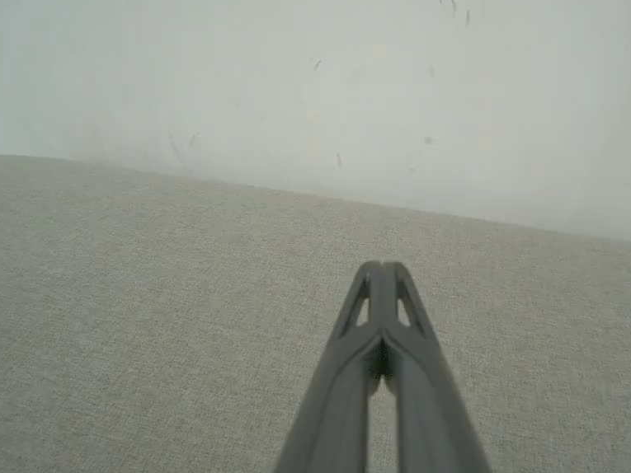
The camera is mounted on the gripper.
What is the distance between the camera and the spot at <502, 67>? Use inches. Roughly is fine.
17

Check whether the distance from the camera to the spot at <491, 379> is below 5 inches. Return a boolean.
false

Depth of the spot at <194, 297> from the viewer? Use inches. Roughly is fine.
13

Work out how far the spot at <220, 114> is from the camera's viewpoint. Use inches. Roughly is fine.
23

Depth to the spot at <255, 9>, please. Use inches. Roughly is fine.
19

